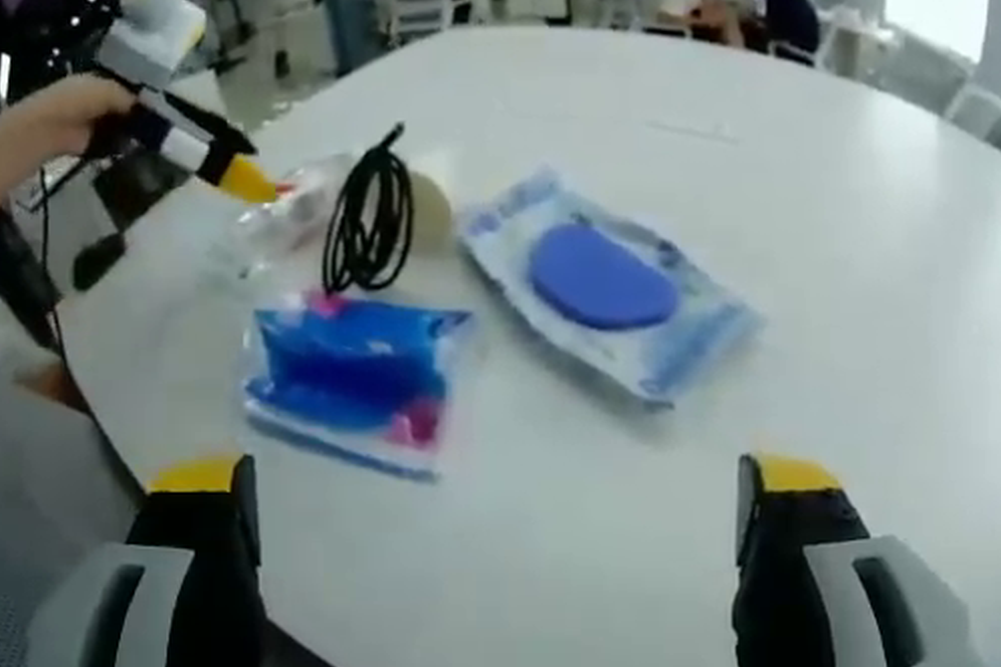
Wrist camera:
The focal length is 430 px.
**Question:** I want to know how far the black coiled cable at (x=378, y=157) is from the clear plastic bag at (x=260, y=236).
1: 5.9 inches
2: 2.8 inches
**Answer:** 1

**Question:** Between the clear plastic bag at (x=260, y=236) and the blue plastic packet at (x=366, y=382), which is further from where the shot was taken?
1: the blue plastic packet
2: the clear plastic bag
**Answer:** 2

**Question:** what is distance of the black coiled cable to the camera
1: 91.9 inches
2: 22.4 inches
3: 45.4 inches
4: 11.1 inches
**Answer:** 4

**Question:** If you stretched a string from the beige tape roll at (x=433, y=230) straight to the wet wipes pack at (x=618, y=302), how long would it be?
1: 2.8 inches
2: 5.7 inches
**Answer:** 2

